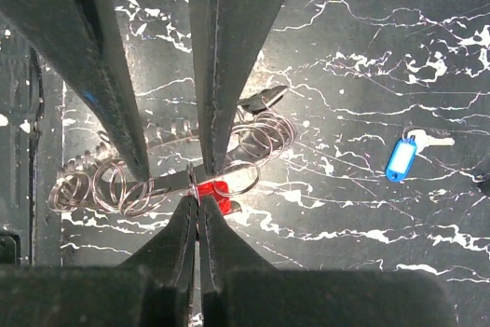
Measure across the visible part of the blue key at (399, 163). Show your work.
Real size ≈ 5.0 cm
Endpoints: (392, 181), (410, 138)
Size in the image = √((410 - 392)² + (181 - 138)²) = 47 px
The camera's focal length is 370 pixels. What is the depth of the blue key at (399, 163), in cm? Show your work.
Depth = focal length × real size / size in the image = 370 × 5.0 / 47 = 39.4 cm
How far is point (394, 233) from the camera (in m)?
0.412
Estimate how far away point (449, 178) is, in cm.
39.9
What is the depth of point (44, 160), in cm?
40.0
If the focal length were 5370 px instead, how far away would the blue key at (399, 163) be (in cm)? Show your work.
Depth = focal length × real size / size in the image = 5370 × 5.0 / 47 = 571.3 cm
